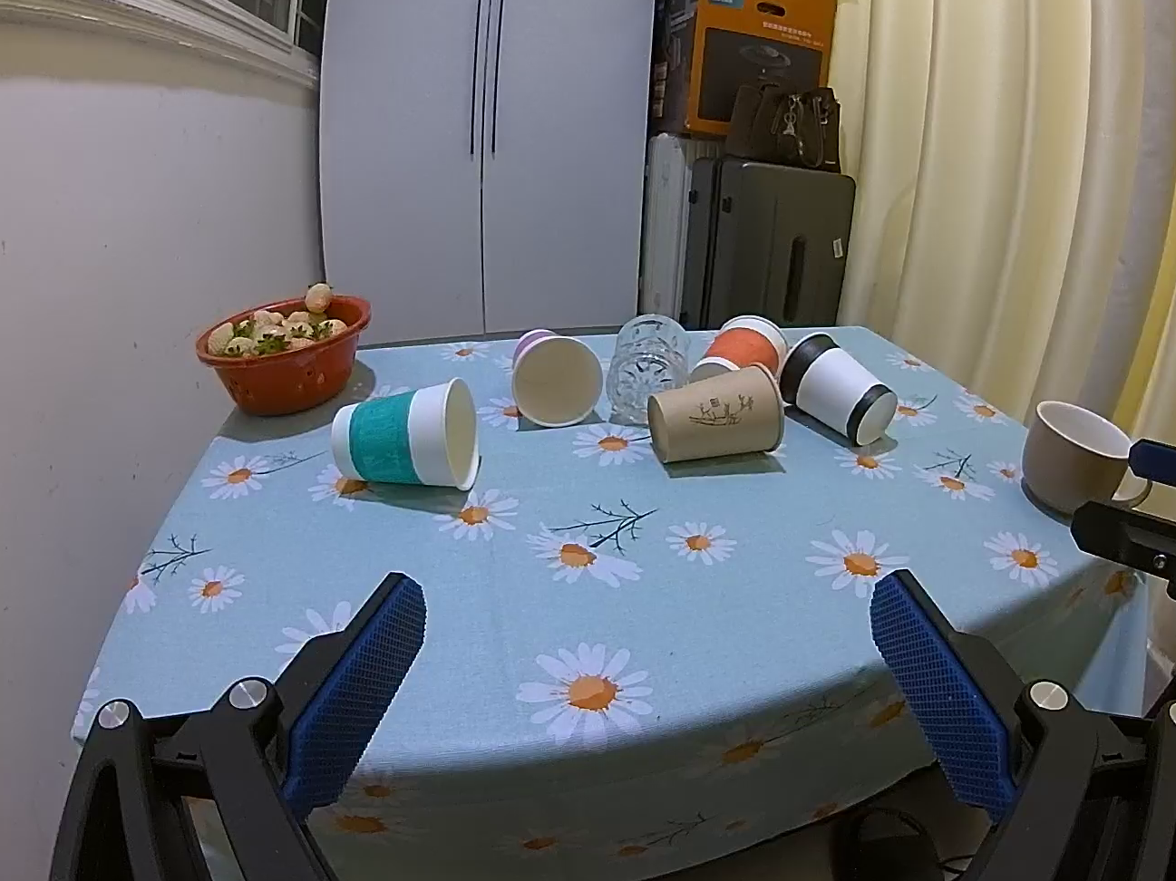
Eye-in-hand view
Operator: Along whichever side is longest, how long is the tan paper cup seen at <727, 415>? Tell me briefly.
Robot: around 9.8 centimetres
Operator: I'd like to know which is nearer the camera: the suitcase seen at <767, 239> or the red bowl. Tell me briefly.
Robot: The red bowl is the nearer one.
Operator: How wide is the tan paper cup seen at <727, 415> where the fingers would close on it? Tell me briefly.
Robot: About 5.6 centimetres across.
